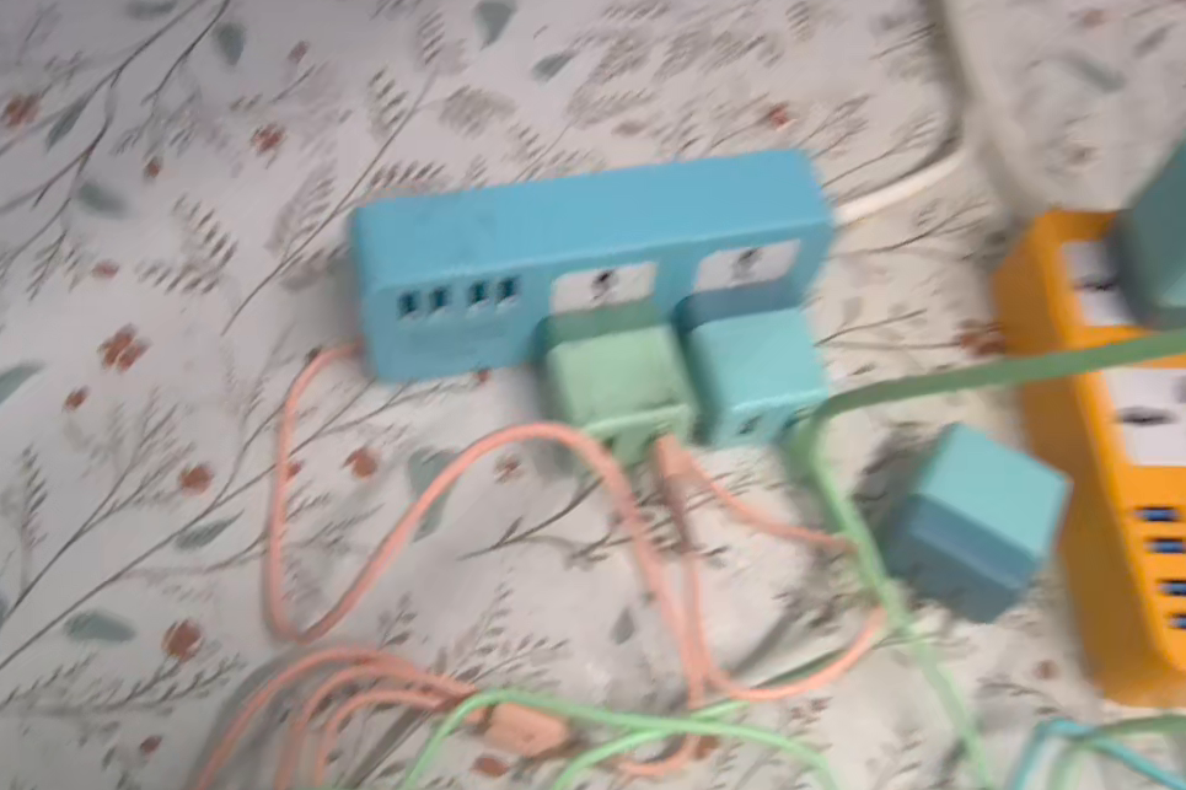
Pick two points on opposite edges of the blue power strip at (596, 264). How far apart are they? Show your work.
True size ≈ 15.3 cm
Opposite edges: (359, 295), (831, 235)
Size in the image = √((831 − 359)² + (295 − 235)²) = 476 px
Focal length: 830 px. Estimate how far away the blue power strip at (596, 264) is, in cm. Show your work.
Distance = focal length × true size ÷ size in the image = 830 × 15.3 ÷ 476 = 26.7 cm
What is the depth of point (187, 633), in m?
0.256
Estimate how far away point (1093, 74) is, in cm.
36.5
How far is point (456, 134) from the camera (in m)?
0.346
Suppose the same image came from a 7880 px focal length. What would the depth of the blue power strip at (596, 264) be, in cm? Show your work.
Distance = focal length × true size ÷ size in the image = 7880 × 15.3 ÷ 476 = 253.3 cm
